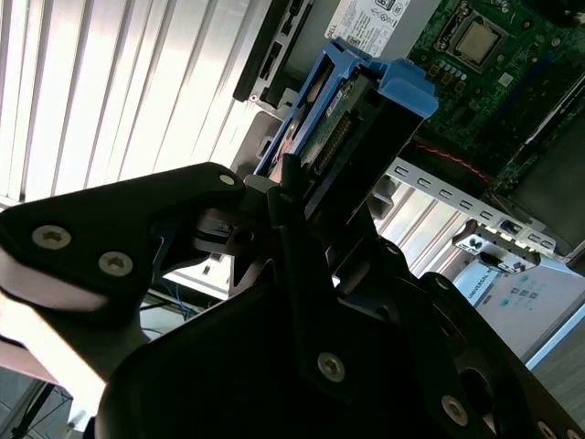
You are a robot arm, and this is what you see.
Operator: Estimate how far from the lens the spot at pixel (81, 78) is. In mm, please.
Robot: About 421 mm
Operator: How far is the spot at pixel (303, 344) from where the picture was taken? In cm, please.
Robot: About 6.8 cm
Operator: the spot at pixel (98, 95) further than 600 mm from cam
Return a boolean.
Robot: False
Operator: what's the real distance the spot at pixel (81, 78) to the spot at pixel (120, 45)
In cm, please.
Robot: About 6.5 cm
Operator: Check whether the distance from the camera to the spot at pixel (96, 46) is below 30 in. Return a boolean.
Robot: True
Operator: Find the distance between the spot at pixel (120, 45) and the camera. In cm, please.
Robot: About 40.2 cm
